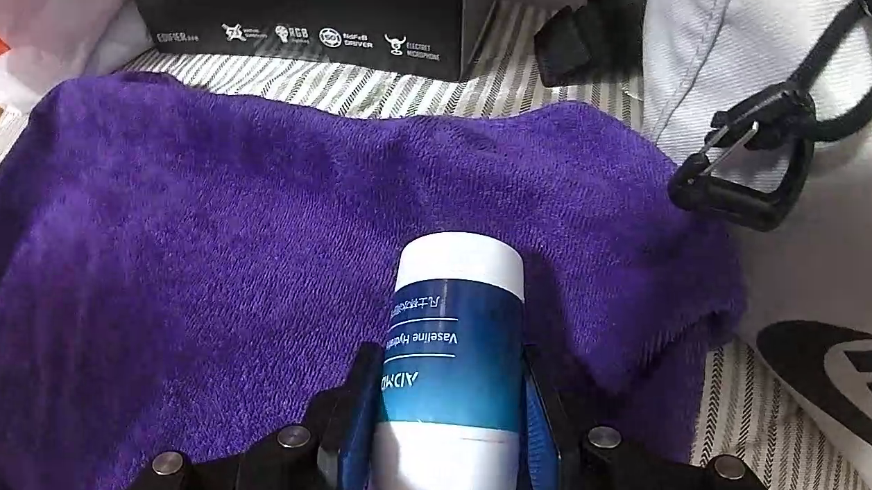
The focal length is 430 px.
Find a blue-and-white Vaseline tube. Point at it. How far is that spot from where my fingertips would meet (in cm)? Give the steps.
Where the fingertips would meet: pixel (452, 364), depth ≈ 12.9 cm
Blue-and-white Vaseline tube: pixel (446, 450), depth ≈ 8.3 cm
Forward = object depth - fingertip depth = 8.3 - 12.9 = -4.6 cm
Right of the fingertips ≈ -0.2 cm
Down from the fingertips ≈ 0.6 cm
Total distance = √(forward² + right² + down²) = √((-4.6)² + (-0.2)² + 0.6²) = 4.6 cm
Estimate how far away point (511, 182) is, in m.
0.120
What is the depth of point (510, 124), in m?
0.135
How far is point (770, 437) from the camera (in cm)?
11.4
